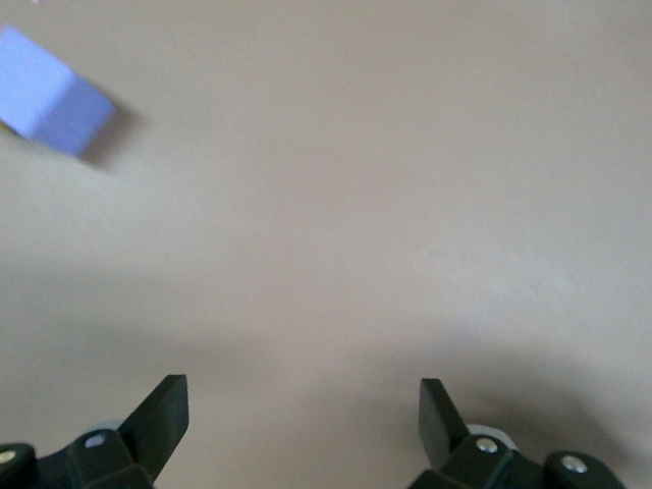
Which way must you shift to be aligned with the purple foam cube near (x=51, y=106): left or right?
Left.
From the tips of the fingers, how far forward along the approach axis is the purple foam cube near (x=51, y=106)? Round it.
14 cm.
